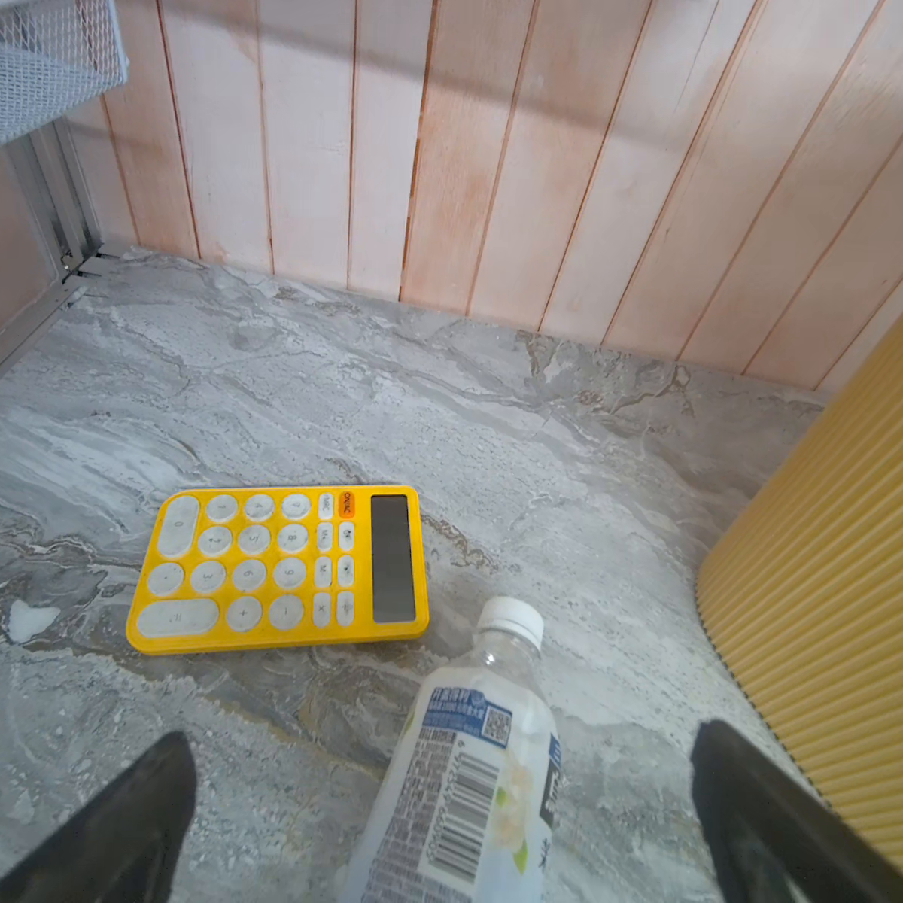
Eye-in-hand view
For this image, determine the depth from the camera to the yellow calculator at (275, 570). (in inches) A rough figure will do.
10 in
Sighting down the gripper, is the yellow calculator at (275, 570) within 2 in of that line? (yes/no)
no
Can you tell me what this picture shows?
A calculator and a plastic bottle with a white cap lie on a gray marbled surface, with a ridged yellow object to the right and a pale wood-plank backdrop behind.
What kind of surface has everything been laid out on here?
It's a gray surface with a veined, marble-like pattern.
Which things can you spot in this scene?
Calculator, bottle, ridged yellow object, white mesh basket
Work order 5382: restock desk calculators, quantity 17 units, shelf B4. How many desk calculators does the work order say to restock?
17 units
